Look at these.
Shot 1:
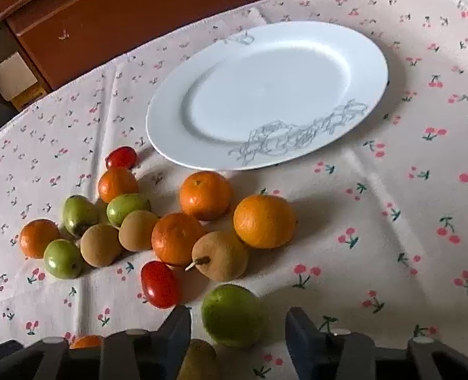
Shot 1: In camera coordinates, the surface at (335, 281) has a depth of 18.5 centimeters.
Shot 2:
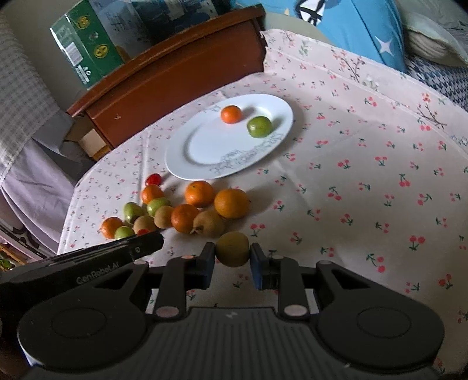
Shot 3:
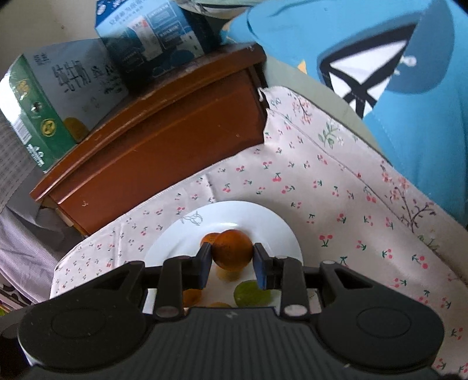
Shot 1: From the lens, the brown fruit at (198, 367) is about 15.7 centimeters away.
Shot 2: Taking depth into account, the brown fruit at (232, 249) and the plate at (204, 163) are 18.1 centimeters apart.
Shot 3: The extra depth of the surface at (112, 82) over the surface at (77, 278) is 9.4 centimeters.
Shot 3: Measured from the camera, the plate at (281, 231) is 22.5 centimeters away.
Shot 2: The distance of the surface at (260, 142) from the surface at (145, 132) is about 31.3 centimeters.
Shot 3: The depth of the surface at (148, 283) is 8.5 centimeters.
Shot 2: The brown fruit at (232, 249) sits 13.4 centimeters from the camera.
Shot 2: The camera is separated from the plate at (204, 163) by 29.3 centimeters.
